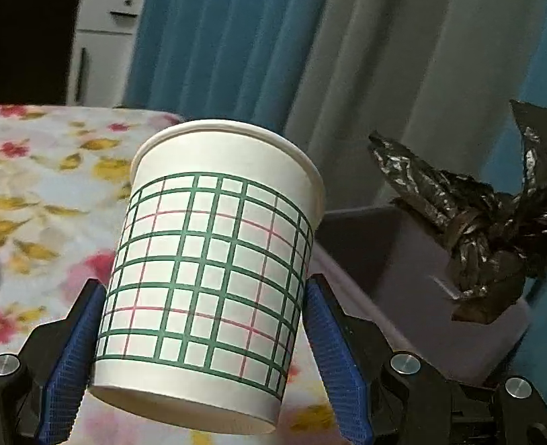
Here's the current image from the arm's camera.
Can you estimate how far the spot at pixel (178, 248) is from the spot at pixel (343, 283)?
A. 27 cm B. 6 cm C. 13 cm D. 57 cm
A. 27 cm

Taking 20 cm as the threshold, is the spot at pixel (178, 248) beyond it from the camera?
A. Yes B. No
B. No

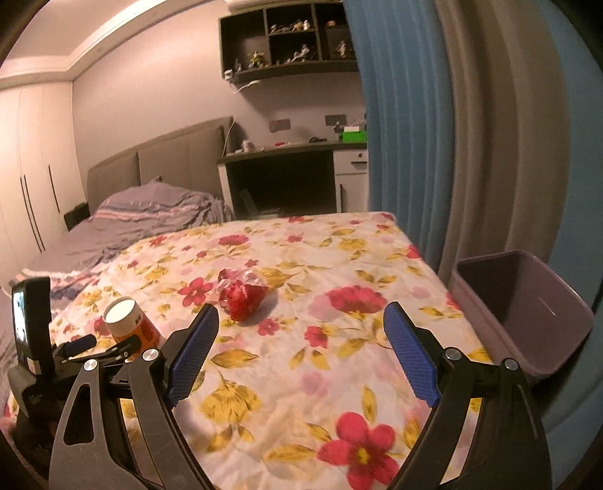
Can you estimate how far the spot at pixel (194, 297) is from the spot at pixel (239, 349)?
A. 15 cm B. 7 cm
A. 15 cm

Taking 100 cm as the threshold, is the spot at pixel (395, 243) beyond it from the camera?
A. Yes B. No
B. No

